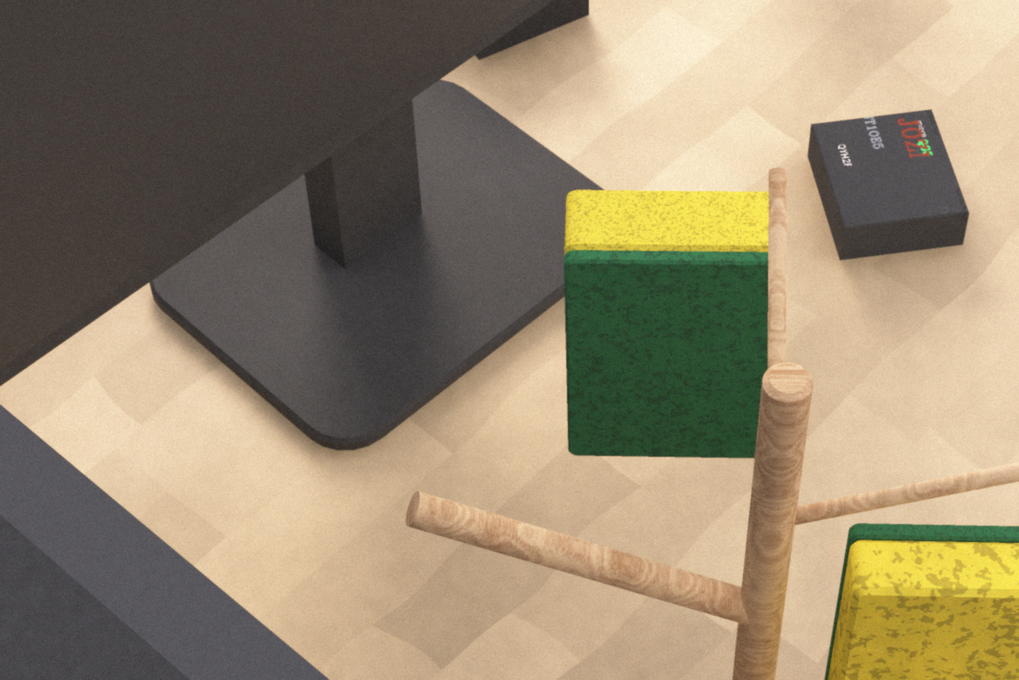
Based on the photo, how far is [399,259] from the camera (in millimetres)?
1195

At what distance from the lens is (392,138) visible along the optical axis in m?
1.154

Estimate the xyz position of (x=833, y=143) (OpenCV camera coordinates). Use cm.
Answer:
(17.4, -10.6, 121.6)

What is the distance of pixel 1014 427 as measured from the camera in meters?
1.129

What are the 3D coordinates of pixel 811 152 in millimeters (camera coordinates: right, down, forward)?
(165, -102, 1234)

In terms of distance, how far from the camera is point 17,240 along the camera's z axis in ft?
3.192

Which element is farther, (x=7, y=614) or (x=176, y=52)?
(x=176, y=52)

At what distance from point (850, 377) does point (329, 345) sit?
0.266 m

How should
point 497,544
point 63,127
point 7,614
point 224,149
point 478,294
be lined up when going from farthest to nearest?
1. point 478,294
2. point 224,149
3. point 63,127
4. point 497,544
5. point 7,614

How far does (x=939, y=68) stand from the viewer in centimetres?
128.6

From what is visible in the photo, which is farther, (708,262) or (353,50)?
(353,50)

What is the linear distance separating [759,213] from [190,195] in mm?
350

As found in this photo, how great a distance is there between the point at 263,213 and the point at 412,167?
92mm

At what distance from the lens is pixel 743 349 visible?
2.644 ft

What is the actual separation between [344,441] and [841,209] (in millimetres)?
289

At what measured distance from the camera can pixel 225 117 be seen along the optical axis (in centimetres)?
102.8

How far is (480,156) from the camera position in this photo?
124.0 centimetres
